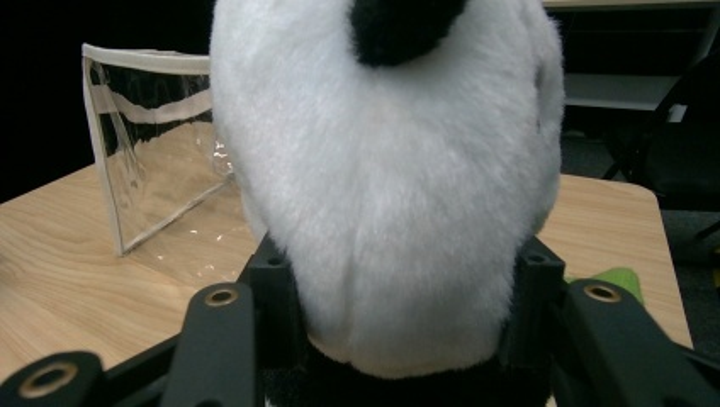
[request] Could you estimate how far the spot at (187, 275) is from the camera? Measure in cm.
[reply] That's 37 cm.
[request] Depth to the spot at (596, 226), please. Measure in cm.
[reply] Depth: 38 cm.
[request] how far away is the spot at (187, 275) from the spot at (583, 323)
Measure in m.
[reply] Close to 0.37 m.
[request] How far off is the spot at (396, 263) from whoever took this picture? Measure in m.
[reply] Its depth is about 0.07 m.
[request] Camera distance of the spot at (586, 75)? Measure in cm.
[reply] 172 cm.
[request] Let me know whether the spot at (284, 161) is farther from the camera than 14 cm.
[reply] No.
